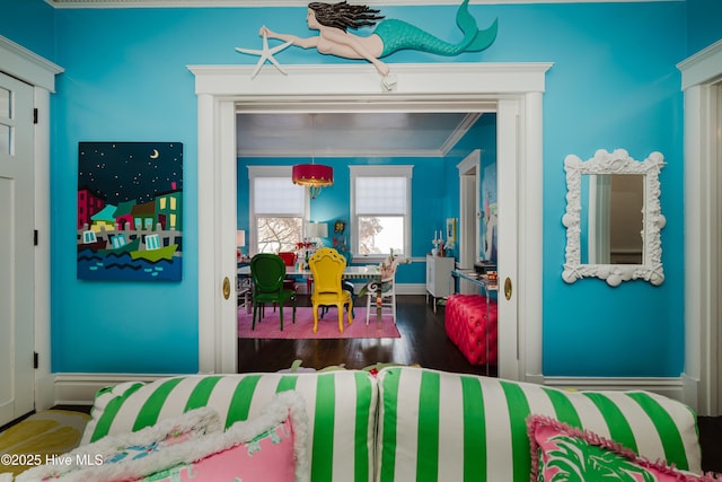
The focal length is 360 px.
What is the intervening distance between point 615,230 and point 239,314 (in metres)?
4.84

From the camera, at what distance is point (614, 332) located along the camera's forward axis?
2.37 m

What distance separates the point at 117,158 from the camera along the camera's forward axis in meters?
2.37

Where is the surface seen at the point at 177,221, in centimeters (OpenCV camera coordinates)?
(-122, -13, 236)

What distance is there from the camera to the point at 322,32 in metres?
2.29

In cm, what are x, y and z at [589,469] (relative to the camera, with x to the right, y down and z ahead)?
(48, 48, 75)

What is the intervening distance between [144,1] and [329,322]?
3.85 m

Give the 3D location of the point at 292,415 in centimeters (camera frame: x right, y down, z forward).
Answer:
(-17, 44, 89)

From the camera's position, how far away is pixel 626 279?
234 cm

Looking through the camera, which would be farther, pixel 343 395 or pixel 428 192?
pixel 428 192

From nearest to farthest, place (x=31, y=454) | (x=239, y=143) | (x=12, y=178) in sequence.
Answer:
(x=31, y=454)
(x=12, y=178)
(x=239, y=143)

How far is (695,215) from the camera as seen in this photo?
228 cm

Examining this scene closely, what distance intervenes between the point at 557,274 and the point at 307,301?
484 cm

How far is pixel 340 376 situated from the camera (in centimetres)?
107

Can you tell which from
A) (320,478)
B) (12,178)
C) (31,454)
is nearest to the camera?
(320,478)

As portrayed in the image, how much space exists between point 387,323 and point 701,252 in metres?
3.32

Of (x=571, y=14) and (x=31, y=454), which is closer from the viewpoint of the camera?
(x=31, y=454)

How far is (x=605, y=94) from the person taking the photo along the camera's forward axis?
2.32 meters

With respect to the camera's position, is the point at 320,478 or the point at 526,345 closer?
the point at 320,478

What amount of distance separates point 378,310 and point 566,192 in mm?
2723

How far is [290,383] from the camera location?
41.6 inches

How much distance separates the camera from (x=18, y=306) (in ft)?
7.55

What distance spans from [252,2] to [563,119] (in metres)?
2.18
